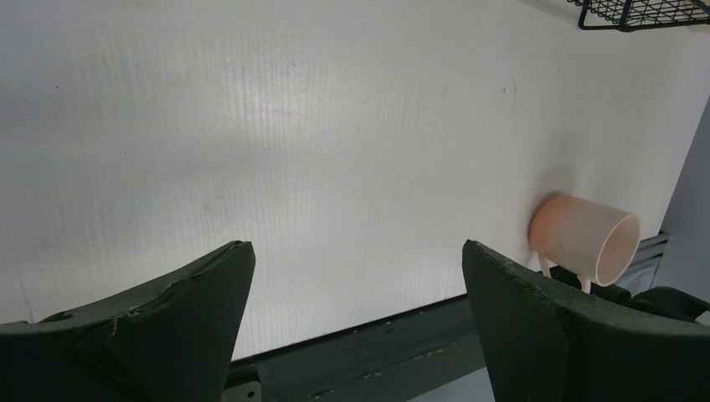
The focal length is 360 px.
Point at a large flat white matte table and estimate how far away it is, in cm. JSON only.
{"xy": [250, 126], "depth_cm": 24.9}
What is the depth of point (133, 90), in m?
0.21
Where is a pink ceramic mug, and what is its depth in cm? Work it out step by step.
Position in the image: (582, 239)
Opposite edges: (573, 272), (593, 202)
Size in pixels = √((593 - 573)² + (272 - 202)²) = 73 px
Actual size ≈ 8.5 cm
Distance from the camera = focal length × actual size / size in pixels = 360 × 8.5 / 73 = 41.9 cm
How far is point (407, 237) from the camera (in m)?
0.35
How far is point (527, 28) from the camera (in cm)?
34.7
